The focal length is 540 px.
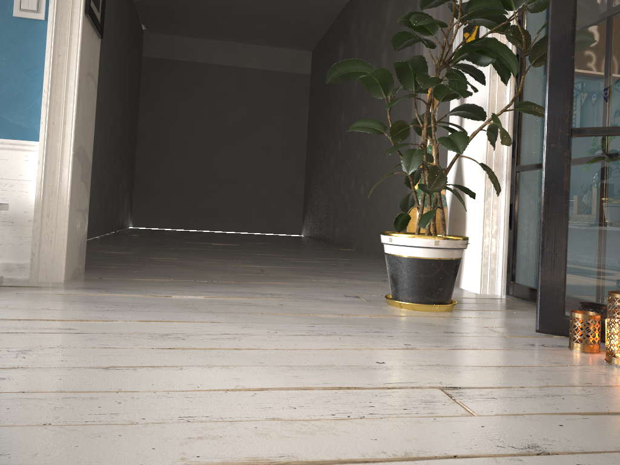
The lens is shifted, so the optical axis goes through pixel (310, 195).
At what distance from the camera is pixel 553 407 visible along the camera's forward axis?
1.05 m

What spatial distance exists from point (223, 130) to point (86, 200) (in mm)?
5884

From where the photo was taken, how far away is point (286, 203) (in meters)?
8.61

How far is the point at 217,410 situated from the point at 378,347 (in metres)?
0.63

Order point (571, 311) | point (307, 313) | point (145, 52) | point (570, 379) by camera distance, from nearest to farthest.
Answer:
point (570, 379) → point (571, 311) → point (307, 313) → point (145, 52)

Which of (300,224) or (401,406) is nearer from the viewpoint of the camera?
(401,406)

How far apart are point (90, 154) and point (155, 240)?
286 centimetres

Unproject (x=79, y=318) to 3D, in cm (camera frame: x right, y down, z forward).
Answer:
(-69, 37, 160)

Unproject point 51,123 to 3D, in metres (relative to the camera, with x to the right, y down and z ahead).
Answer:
(-1.10, -0.31, 2.29)

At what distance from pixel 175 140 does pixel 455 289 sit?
6.29 meters

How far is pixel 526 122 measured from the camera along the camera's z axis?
2.64m

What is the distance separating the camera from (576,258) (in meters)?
1.69

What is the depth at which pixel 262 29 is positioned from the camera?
7.82m

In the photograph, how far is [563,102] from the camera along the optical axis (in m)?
1.72

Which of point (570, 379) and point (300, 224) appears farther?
point (300, 224)

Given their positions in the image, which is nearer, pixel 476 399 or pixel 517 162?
pixel 476 399

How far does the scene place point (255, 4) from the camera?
688cm

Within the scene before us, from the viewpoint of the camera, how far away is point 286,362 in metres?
1.26

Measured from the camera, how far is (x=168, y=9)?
7237 mm

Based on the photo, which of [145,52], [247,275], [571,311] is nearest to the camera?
[571,311]

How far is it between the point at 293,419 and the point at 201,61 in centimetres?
804

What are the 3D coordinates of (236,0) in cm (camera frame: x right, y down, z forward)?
(-93, -247, 677)

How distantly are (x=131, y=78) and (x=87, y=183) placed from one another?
16.1 feet
